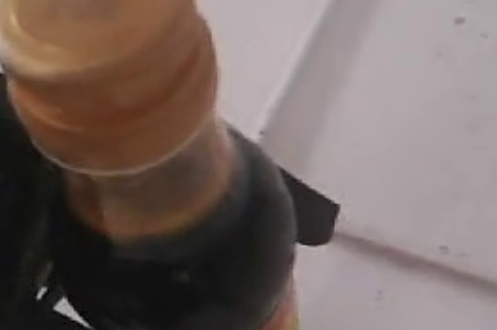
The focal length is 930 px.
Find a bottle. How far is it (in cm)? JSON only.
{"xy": [174, 214], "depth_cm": 21.1}
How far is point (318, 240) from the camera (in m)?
0.283
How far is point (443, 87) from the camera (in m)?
0.446
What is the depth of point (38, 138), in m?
0.186
